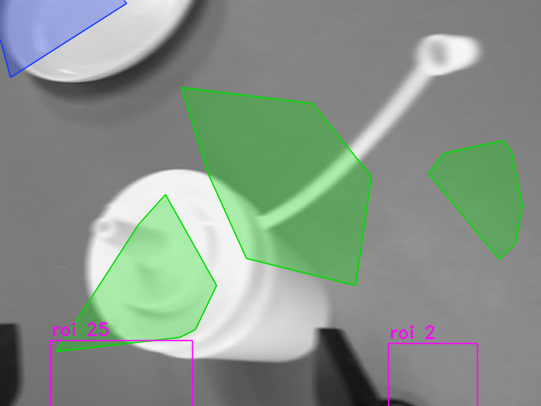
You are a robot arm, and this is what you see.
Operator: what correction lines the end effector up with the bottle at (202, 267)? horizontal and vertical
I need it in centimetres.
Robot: Right 1 centimeter and up 3 centimeters.
